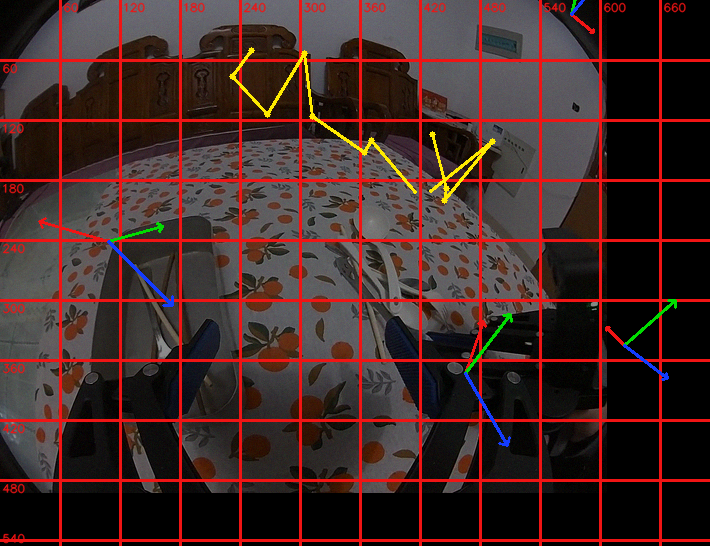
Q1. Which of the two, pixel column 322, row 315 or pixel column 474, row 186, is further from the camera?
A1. pixel column 474, row 186

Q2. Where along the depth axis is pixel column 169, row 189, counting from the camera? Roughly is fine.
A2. 39 cm

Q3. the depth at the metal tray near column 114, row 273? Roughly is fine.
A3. 19 cm

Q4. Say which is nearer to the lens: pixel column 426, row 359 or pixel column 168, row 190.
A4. pixel column 426, row 359

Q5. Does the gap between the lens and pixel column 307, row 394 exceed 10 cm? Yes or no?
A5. yes

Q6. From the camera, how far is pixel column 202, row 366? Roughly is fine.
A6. 9 cm

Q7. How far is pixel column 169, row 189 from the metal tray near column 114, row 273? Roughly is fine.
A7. 26 cm

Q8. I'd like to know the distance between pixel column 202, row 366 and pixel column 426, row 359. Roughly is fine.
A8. 10 cm

